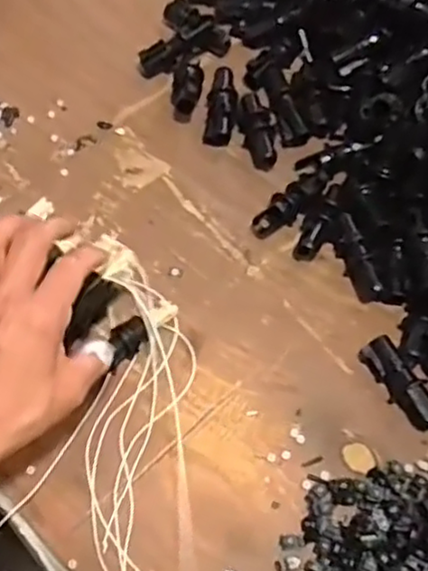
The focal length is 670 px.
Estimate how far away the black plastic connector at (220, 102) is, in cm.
54.4
